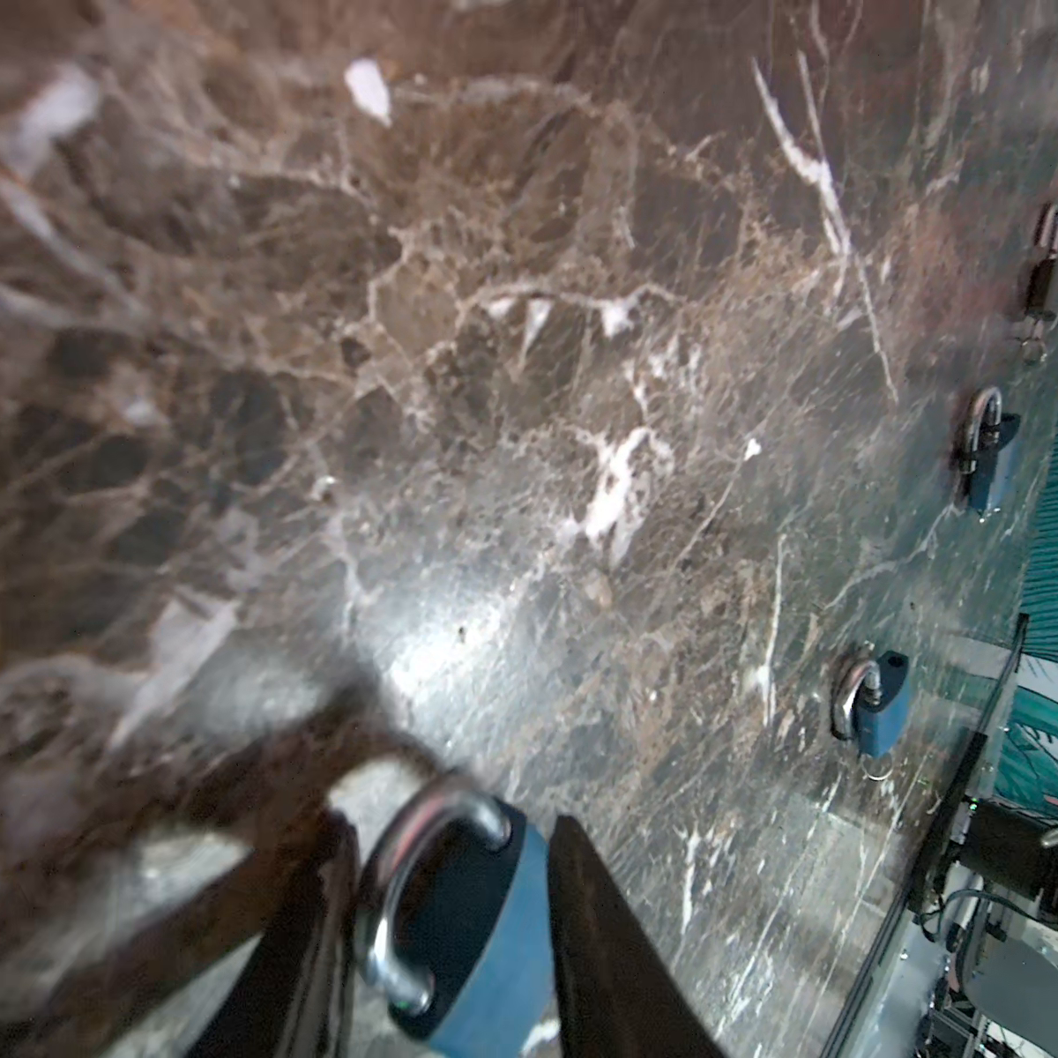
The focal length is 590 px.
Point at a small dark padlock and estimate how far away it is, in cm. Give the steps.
Location: (992, 446)
Endpoints: (976, 510), (1001, 394)
Apparent size = sqrt((1001 - 976)^2 + (510 - 394)^2) = 119 px
Actual size ≈ 6.9 cm
Depth = focal length * actual size / apparent size = 590 * 6.9 / 119 = 34.2 cm
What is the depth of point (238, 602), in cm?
7.9
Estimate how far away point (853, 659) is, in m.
0.27
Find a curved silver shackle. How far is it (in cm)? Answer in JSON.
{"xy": [450, 802], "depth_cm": 9.9}
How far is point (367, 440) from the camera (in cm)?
8.7
